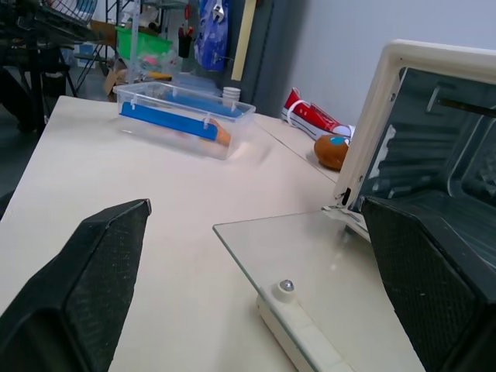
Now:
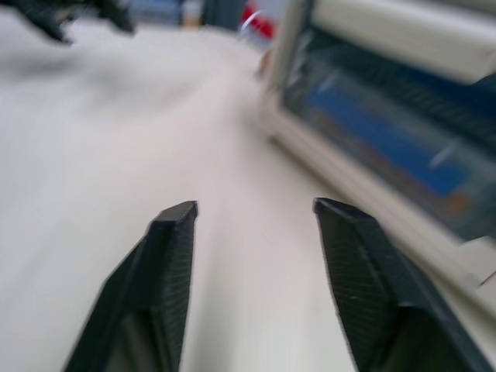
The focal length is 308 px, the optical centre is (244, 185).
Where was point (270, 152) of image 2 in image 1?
[346, 247]
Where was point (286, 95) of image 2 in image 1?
[366, 186]
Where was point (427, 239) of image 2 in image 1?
out of view
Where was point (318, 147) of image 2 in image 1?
hidden
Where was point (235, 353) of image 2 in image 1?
out of view
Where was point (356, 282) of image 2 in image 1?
on the gripper
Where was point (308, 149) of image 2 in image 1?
hidden
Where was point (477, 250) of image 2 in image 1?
out of view
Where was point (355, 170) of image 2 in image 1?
hidden
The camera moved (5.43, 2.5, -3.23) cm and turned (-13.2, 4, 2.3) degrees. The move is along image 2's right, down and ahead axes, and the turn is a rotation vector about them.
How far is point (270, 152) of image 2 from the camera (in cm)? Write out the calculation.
In image 1: (346, 247)
Lens distortion: small
With the camera's turn undone = (346, 247) rotated by (13.2, -4, -2.3) degrees = (322, 171)
Shift in x = 322 - 270 = 52 px
Pixels from centre = 322 - 244 = 78 px
Depth = (focal length · move right - pixels from centre · move ahead) / shift = (308 · 5.43 - 78 · (-3.23)) / 52 = (1672.44 - (-251.94)) / 52 = 1924.38 / 52 = 37.0 cm
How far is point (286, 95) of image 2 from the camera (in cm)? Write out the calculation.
In image 1: (366, 186)
Lens distortion: small
With the camera's turn undone = (366, 186) rotated by (13.2, -4, -2.3) degrees = (343, 110)
Shift in x = 343 - 286 = 57 px
Pixels from centre = 343 - 244 = 99 px
Depth = (focal length · move right - pixels from centre · move ahead) / shift = (308 · 5.43 - 99 · (-3.23)) / 57 = (1672.44 - (-319.77)) / 57 = 1992.21 / 57 = 35.0 cm
